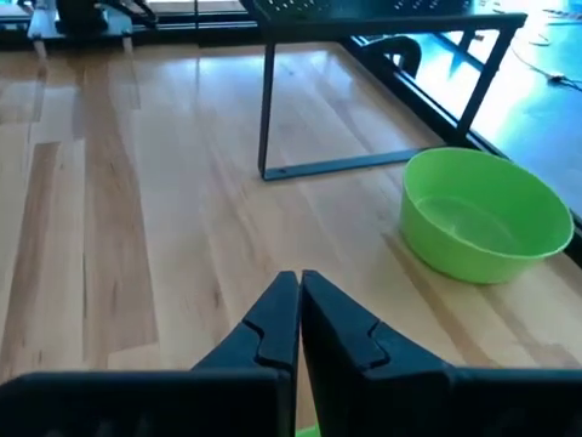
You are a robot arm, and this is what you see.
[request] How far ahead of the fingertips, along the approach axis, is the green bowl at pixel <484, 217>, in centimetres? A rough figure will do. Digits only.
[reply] 22
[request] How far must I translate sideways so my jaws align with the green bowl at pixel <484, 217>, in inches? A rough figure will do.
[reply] right by 7
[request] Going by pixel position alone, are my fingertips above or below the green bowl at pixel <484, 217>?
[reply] below
